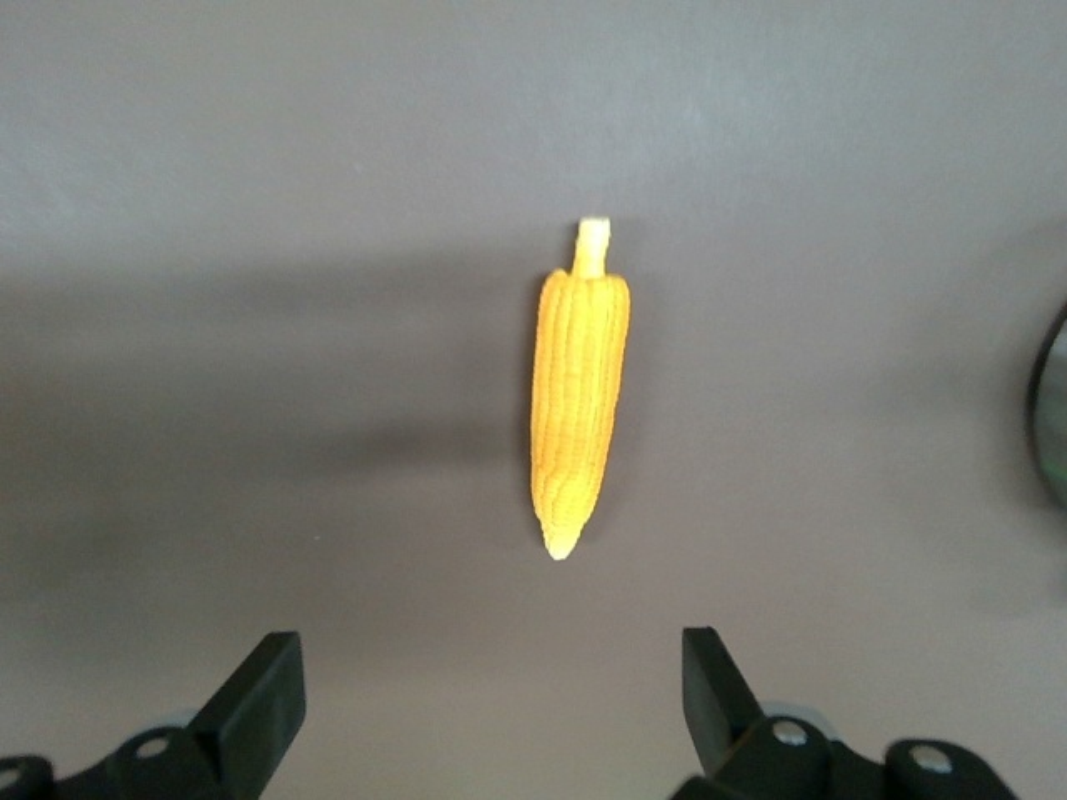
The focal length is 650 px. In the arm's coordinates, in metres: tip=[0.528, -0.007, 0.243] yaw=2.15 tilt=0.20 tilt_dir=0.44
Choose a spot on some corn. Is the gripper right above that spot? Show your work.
Corn: pixel (584, 312)
Going straight down, the gripper lands at: (526, 380)
Offset right in the image ≈ 0.033 m
Offset up in the image ≈ 0.047 m
Image right, in the arm's axes = (cos(yaw), sin(yaw)) = (cos(2.15), sin(2.15)) = (-0.547, 0.837)
Image up, in the arm's axes = (-sin(yaw), cos(yaw)) = (-0.837, -0.547)
Move = offset right × image right + offset up × image up = 0.033 × (-0.547, 0.837) + 0.047 × (-0.837, -0.547) = (-0.057, 0.002) m
Target = tip + move = (0.528, -0.007) + (-0.057, 0.002) = (0.471, -0.005) m
Length of the move = √((-0.057)² + 0.002²) = 0.057 m
Lined up (within 0.02 m)? 0.057 ≥ 0.02, so no
